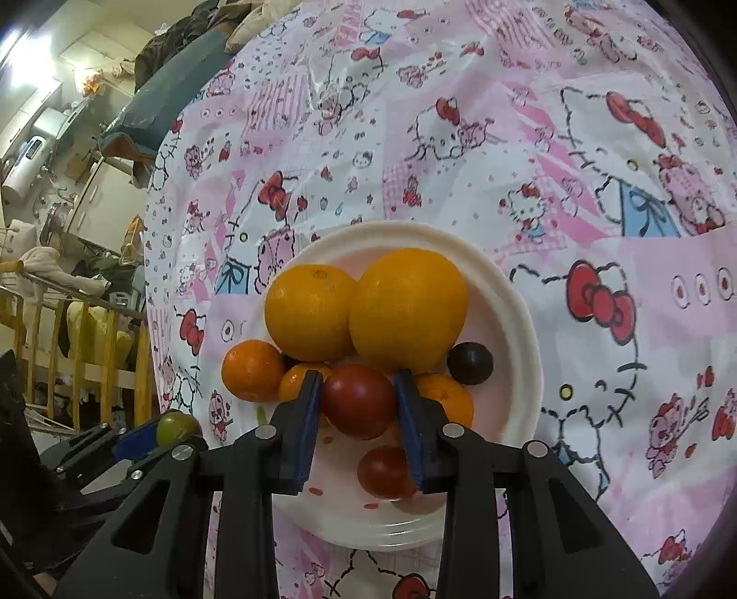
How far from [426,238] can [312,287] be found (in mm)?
69

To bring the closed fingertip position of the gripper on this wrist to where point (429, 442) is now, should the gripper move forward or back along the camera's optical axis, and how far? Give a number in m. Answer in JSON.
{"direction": "back", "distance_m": 0.054}

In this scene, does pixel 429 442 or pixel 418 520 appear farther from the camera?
pixel 418 520

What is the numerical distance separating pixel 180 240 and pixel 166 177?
0.119 m

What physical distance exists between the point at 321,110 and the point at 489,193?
23.2cm

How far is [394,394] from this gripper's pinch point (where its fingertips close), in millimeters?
23

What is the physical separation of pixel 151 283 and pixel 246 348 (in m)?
0.299

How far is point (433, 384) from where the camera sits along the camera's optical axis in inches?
4.99

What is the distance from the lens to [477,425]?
5.04 inches

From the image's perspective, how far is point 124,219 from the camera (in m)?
1.671

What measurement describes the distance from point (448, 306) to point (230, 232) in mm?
243

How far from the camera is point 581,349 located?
0.336 ft

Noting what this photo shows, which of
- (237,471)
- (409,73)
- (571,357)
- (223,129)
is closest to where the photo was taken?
(237,471)

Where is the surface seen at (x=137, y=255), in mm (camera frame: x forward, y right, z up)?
(1511, -1522, 360)

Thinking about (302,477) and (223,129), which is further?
(223,129)

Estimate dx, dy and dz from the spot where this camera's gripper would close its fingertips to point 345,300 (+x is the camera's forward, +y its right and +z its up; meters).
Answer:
(0.024, -0.007, 0.040)

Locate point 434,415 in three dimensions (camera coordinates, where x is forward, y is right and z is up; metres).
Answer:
(0.087, 0.026, -0.036)

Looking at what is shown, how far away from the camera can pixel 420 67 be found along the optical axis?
0.201 metres

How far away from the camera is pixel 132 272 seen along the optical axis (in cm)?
164.7

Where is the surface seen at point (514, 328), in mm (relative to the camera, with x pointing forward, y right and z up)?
(121, 75, -10)

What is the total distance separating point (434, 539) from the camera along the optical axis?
100 millimetres

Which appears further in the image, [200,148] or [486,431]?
[200,148]

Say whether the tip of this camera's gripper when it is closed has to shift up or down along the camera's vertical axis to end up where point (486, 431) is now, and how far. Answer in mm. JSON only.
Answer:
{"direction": "down", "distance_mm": 26}

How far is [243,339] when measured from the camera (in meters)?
0.203

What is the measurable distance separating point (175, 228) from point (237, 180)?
131 mm

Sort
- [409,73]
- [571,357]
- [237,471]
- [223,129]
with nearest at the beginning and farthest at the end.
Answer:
[237,471], [571,357], [409,73], [223,129]

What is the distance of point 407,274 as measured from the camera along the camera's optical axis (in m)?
0.123
